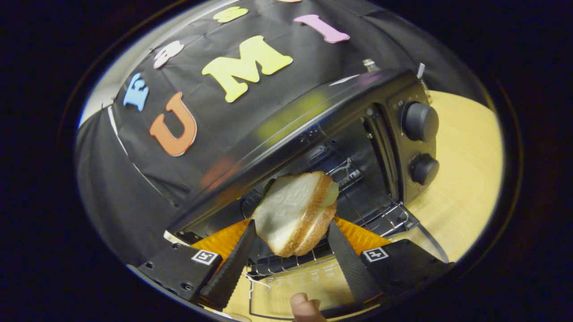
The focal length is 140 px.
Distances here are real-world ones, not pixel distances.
Q1. How far from pixel 404,132 is pixel 331,224?
A1. 116 mm

Q2. Estimate how far from the lens pixel 356,96 is.
A2. 69 mm

Q3. Please report the distance between the lens and pixel 404,132.
A3. 80 mm

Q4. So how far away from us is pixel 168,164 in this picture?
A4. 557 mm

Q5. Along the viewing direction, how far away is pixel 331,224?
A5. 127 mm

